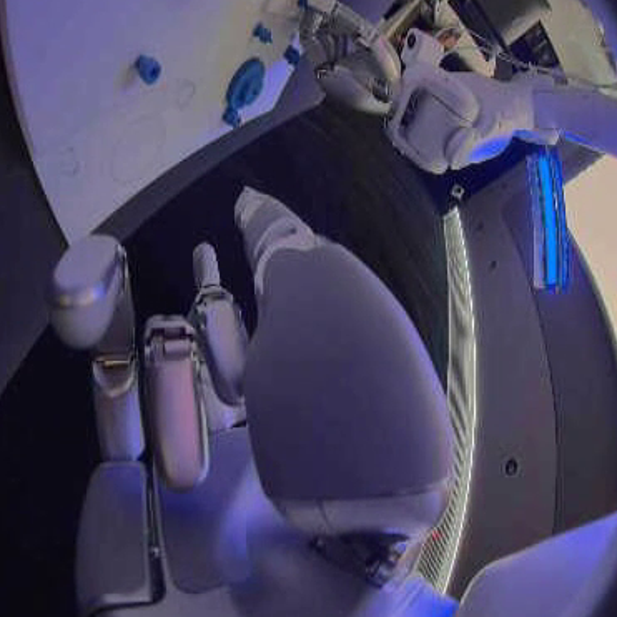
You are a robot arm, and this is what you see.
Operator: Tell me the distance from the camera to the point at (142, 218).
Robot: 243mm
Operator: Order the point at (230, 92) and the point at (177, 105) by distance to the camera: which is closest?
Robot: the point at (177, 105)
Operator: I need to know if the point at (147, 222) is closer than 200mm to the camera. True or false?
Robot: false
